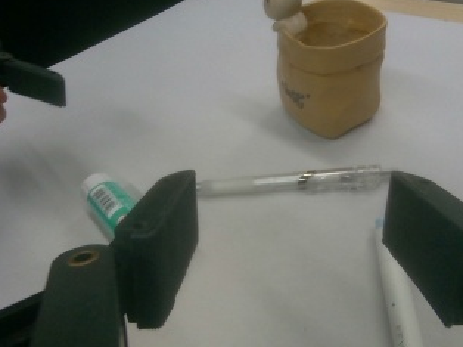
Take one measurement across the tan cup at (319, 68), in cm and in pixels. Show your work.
Physical size ≈ 7.4 cm
Endpoints: (277, 66), (379, 71)
Apparent size = √((379 − 277)² + (71 − 66)²) = 102 px
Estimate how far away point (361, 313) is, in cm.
16.2
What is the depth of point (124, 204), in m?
0.208
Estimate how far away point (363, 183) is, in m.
0.215
